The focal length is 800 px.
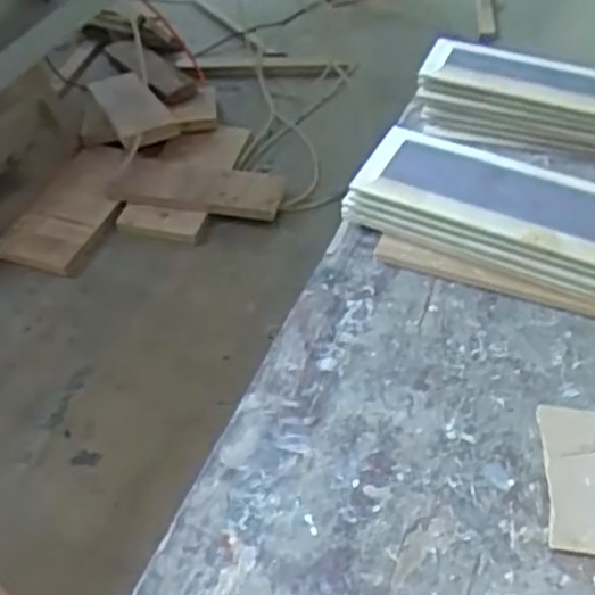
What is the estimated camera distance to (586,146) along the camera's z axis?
99.1 centimetres

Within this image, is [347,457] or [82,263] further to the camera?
[82,263]

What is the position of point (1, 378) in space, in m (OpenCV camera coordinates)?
(-0.597, 0.165, 1.671)

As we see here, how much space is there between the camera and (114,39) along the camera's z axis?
234.3cm

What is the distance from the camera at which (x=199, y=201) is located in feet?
6.50

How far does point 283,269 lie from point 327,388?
3.573 feet

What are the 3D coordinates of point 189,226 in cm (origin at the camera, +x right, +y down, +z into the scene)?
(-26.3, -17.2, 200.4)

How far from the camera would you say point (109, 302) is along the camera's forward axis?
1865 mm

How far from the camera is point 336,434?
775 mm

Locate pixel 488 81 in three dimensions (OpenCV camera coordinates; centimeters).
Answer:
(24.1, -27.1, 100.0)

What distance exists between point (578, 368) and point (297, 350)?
0.29 metres

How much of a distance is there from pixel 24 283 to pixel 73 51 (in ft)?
2.63

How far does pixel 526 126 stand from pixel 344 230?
10.93 inches

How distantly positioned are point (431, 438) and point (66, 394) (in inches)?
42.70

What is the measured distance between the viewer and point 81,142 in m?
2.17

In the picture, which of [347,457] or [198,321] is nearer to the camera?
[347,457]

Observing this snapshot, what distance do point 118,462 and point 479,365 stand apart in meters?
0.98

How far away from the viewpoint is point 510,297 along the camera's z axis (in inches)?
34.40

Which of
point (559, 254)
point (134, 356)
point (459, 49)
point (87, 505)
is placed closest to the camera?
point (559, 254)

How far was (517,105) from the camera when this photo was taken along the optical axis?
3.258 ft

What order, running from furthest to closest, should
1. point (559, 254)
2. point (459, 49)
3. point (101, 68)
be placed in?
point (101, 68) > point (459, 49) > point (559, 254)

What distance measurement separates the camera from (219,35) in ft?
8.29
